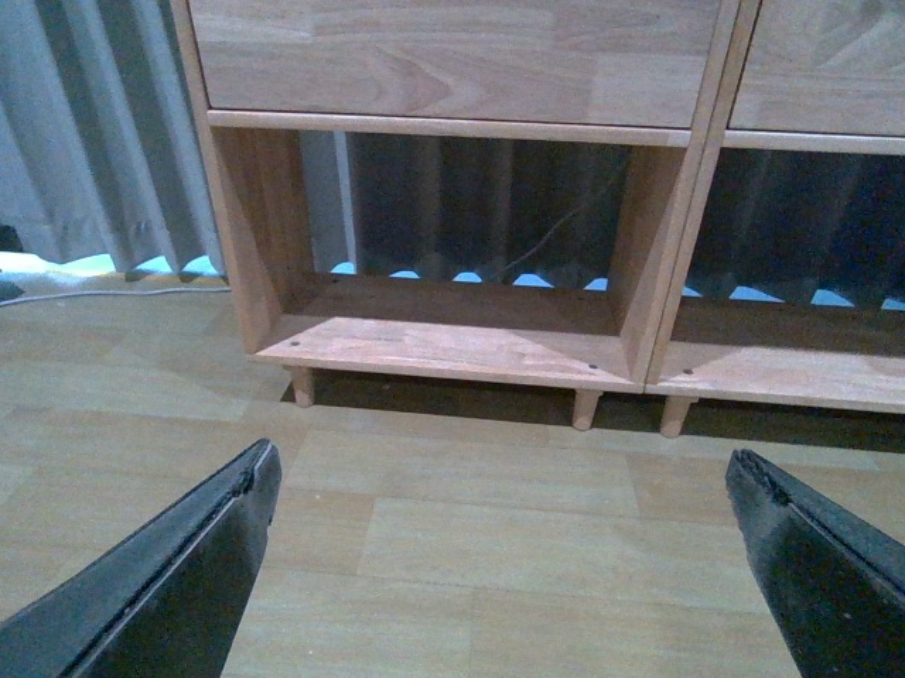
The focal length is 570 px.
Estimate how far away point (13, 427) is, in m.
0.871
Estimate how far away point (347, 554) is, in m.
0.694
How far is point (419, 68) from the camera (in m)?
0.608
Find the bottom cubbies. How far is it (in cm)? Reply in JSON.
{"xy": [453, 332], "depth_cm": 93.5}
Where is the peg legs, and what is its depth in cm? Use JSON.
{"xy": [300, 386], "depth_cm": 90.4}
